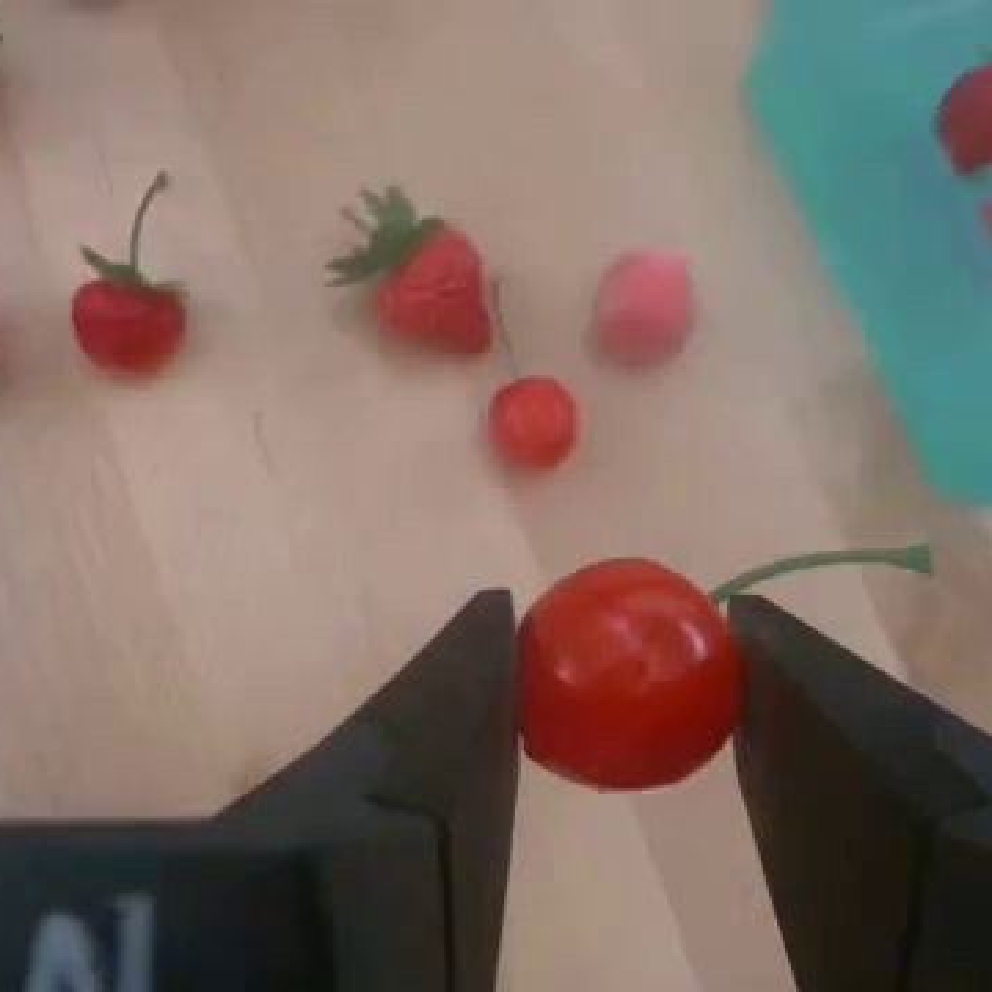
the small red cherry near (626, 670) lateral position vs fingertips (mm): left by 3
